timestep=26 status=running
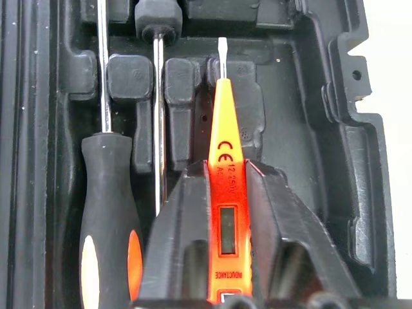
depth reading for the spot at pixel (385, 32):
0.158 m
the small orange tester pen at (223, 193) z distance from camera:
0.096 m
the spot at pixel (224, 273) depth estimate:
0.094 m
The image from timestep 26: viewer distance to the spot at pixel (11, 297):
0.088 m
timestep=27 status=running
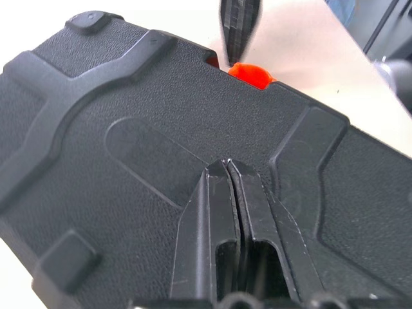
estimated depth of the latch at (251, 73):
0.151 m
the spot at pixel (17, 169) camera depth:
0.109 m
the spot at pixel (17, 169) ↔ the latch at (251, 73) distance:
0.129 m
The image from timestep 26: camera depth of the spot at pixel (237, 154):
0.098 m
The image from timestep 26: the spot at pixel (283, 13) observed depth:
0.131 m
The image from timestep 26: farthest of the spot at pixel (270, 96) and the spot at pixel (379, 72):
the spot at pixel (379, 72)
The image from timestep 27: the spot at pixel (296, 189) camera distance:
0.100 m
